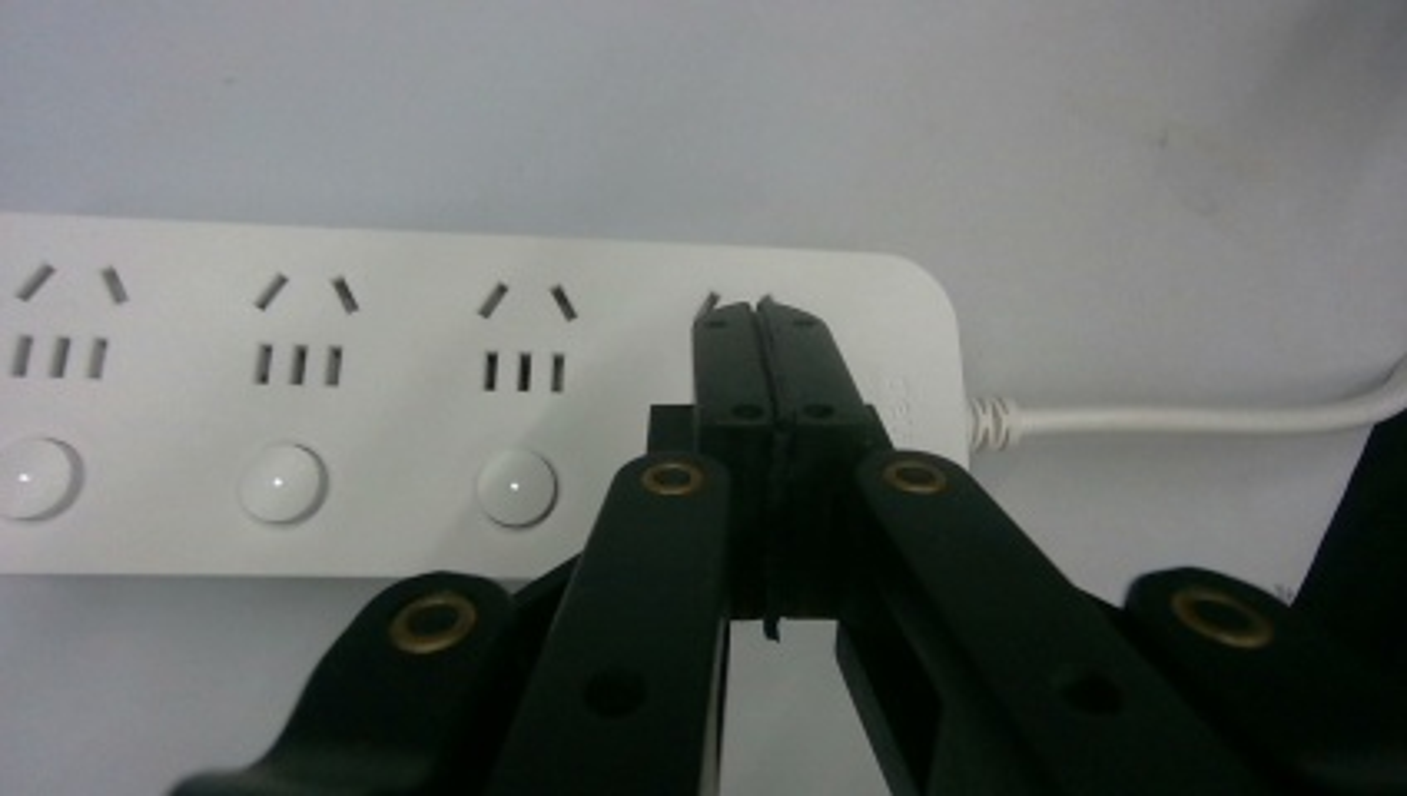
how far away is the power strip located at (x=310, y=402) from the camera in this shot
(in cm) No need to be exact. -> 13 centimeters
